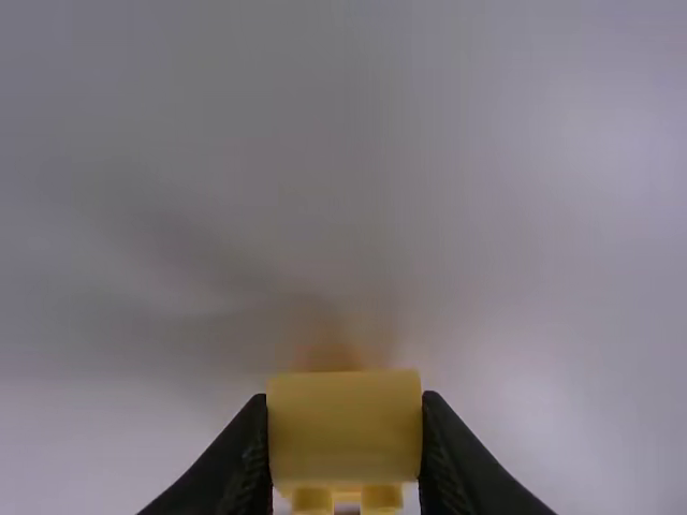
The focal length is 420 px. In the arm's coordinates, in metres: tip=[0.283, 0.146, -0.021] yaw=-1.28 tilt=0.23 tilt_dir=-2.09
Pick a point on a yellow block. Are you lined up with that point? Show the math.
Yellow block: at (345, 428)
Where the gripper would land: (347, 416)
Offset right in the picture: about -0.002 m
Offset up in the picture: about 0.008 m (measured parallel to the ground, though from here the point appears below the landing spot)
Picture right, in the arm's axes = (cos(yaw), sin(yaw)) = (cos(-1.28), sin(-1.28)) = (0.287, -0.958)
Picture up, in the arm's axes = (-sin(yaw), cos(yaw)) = (0.958, 0.287)
Move = offset right * picture right + offset up * picture up = -0.002 * (0.287, -0.958) + 0.008 * (0.958, 0.287) = (0.007, 0.004) m
New position = tip + move = (0.283, 0.146) + (0.007, 0.004) = (0.290, 0.150) m
Distance to move = sqrt(0.007^2 + 0.004^2) = 0.008 m
Lined up (within 0.02 m)? 0.008 < 0.02, so yes
